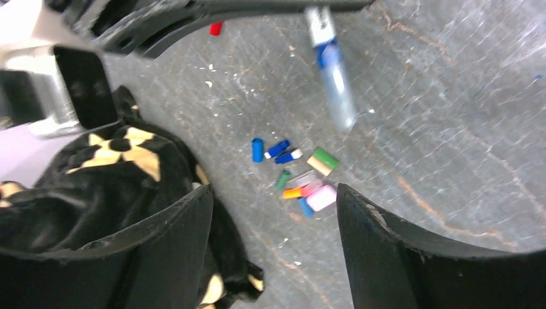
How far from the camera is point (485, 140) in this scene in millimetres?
246

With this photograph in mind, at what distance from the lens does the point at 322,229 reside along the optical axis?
0.397 meters

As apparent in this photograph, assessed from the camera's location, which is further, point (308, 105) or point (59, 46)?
point (308, 105)

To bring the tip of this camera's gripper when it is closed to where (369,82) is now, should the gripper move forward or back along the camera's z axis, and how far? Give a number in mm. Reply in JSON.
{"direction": "forward", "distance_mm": 128}

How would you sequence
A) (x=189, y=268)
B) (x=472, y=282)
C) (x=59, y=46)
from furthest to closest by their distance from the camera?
1. (x=59, y=46)
2. (x=189, y=268)
3. (x=472, y=282)

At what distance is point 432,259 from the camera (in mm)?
57

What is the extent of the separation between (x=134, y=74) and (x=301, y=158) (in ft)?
1.095

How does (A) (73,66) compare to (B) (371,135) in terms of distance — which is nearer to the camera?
(A) (73,66)

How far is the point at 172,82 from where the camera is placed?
0.435m

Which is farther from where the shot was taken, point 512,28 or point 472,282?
point 512,28

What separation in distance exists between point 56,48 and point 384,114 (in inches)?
10.33

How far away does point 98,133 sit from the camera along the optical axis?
18.60 inches

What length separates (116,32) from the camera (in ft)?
0.342

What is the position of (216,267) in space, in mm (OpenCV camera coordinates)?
(-90, 167, 414)

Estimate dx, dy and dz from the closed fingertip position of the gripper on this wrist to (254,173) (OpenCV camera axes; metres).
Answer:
(-0.032, 0.009, 0.273)

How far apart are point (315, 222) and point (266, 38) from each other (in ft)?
0.831

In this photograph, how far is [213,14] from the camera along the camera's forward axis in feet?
0.442

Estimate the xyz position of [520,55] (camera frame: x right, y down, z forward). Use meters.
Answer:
(0.186, -0.076, 0.211)

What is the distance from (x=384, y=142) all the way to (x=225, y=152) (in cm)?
24.3

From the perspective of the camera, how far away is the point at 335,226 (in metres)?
0.383

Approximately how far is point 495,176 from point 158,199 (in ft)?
1.309

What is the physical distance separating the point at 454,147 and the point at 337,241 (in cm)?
20.1

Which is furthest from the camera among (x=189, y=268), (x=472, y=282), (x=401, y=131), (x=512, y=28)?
(x=401, y=131)

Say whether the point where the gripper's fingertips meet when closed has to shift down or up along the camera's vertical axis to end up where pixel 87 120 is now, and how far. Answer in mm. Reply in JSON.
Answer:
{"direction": "up", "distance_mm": 37}

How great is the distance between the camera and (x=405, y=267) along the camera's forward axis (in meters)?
0.068

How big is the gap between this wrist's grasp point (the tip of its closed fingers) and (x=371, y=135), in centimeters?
18.7

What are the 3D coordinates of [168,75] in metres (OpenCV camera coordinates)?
(-0.170, -0.124, 0.433)
